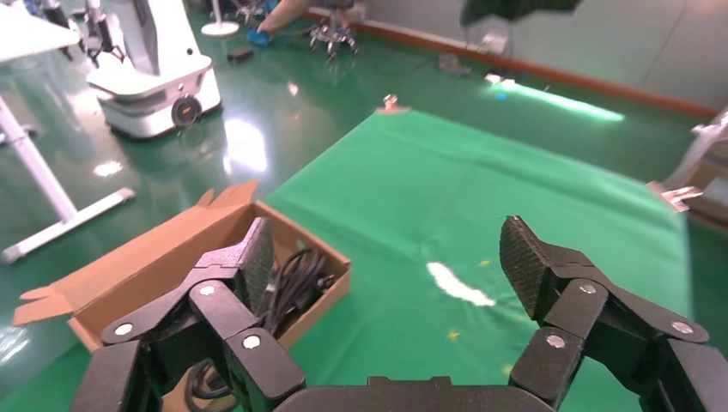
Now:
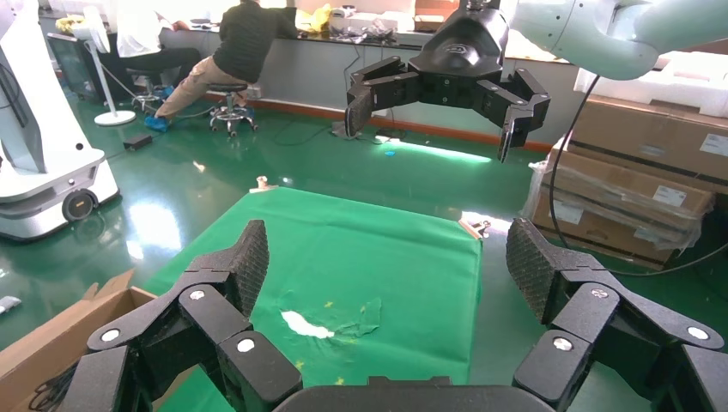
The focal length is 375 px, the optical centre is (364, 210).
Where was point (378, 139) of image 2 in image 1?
[488, 79]
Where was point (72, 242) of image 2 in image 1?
[177, 147]
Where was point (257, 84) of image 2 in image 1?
[364, 3]
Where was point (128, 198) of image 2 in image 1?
[227, 111]
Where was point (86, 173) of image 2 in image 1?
[193, 80]
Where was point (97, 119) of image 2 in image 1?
[203, 29]
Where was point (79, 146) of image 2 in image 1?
[189, 51]
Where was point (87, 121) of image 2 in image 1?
[197, 28]
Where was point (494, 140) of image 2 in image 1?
[630, 93]
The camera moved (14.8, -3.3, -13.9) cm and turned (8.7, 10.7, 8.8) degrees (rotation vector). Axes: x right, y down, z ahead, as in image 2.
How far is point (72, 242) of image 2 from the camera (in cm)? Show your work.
Same point in image 1: (177, 147)
Lens distortion: small
Without the rotation = (177, 147) rotated by (-8.7, -10.7, -8.8) degrees = (78, 239)
Parallax in x = 78 − 72 = 6 px, too small to triangulate
Depth ≈ 201.1 cm
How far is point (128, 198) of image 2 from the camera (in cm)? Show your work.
Same point in image 1: (227, 111)
Lens distortion: small
Without the rotation = (227, 111) rotated by (-8.7, -10.7, -8.8) degrees = (135, 193)
Parallax in x = 135 − 128 = 7 px, too small to triangulate
Depth ≈ 240.9 cm
